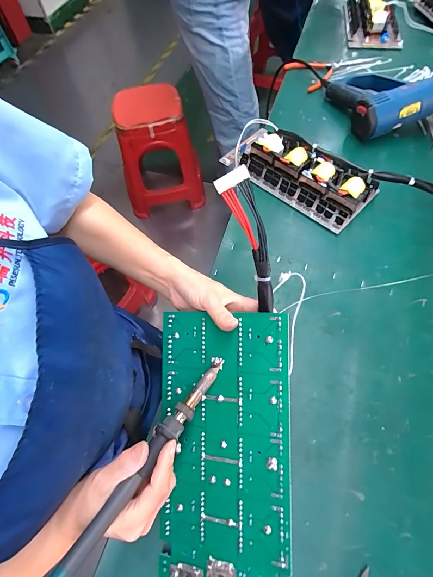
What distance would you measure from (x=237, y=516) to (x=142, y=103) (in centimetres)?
132.5

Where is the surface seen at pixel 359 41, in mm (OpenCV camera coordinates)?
(391, -674, 831)

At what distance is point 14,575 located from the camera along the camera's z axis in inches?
9.61

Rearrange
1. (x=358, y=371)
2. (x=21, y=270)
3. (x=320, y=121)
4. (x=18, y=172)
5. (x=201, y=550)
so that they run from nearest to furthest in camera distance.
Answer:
(x=21, y=270) → (x=18, y=172) → (x=201, y=550) → (x=358, y=371) → (x=320, y=121)

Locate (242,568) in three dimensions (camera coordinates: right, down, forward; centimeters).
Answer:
(2.5, 27.7, 30.9)

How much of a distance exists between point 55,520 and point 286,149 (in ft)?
2.093

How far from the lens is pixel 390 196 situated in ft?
1.906

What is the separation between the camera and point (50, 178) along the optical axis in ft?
0.968

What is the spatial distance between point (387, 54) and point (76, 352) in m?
1.050

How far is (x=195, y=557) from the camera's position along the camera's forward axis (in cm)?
32.6

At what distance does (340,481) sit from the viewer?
1.232ft

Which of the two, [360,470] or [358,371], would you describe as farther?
[358,371]

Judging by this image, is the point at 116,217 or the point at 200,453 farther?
the point at 116,217

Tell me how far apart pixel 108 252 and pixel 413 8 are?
116.7cm

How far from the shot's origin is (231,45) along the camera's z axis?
89.8 cm

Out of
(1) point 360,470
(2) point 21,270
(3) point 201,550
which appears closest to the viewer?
(2) point 21,270

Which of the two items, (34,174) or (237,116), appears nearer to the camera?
(34,174)

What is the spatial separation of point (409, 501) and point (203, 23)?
3.784ft

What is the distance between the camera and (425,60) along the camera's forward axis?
83.6 cm

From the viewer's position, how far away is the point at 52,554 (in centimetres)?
25.0

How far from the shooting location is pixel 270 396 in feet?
1.015

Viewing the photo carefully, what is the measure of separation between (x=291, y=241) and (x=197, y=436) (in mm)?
352

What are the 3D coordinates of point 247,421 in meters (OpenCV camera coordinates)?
(0.031, 0.136, 0.317)
